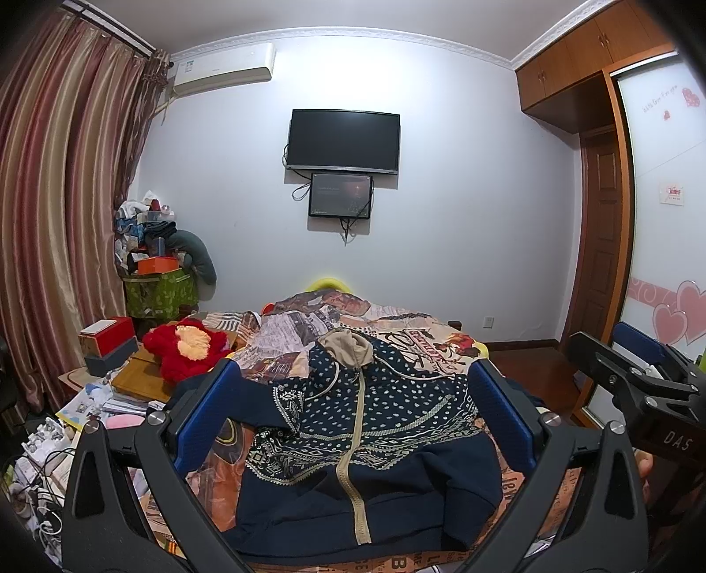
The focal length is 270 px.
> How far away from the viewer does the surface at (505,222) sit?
Roughly 1839 millimeters.
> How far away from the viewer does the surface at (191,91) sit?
Roughly 1493 millimeters.
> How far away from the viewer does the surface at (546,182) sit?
Roughly 1776 millimeters.
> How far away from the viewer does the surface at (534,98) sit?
Roughly 1439 millimeters.
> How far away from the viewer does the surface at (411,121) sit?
Roughly 1662 millimeters.
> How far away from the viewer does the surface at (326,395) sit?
Roughly 632 millimeters.
